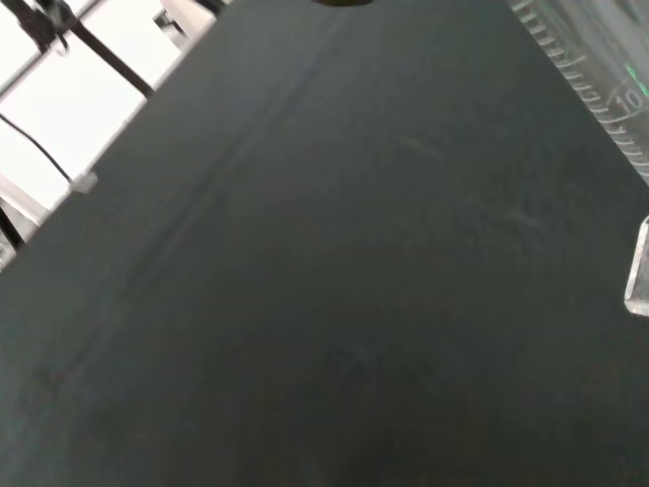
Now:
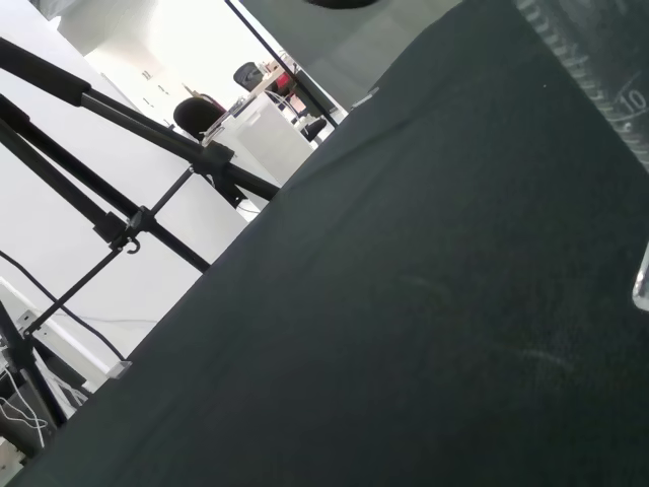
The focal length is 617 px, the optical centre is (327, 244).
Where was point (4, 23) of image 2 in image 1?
out of view
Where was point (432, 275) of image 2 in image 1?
[426, 140]
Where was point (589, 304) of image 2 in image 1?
[560, 184]
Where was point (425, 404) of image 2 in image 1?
[431, 245]
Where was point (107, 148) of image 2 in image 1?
out of view
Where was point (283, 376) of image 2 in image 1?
[291, 211]
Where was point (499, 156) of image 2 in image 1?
[481, 33]
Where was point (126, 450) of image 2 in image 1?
[131, 259]
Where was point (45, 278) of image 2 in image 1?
out of view
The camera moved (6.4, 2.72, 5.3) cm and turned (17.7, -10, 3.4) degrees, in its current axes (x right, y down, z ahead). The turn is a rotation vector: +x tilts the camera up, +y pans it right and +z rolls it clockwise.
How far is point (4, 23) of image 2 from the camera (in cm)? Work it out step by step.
Match in image 1: out of view, so can't triangulate
Depth ≈ 230.9 cm
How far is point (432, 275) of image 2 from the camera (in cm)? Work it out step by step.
Match in image 1: (426, 140)
Lens distortion: small
Corrected for the turn = (426, 140) rotated by (-17.7, 10, -3.4) degrees = (540, 323)
Disparity in x = 540 - 432 = 108 px
Pixels from centre = 540 - 327 = 213 px
Depth = (focal length * move right - pixels from centre * move ahead) / disparity = (617 * 6.4 - 213 * 5.3) / 108 = (3948.8 - 1128.9) / 108 = 2819.9 / 108 = 26.1 cm
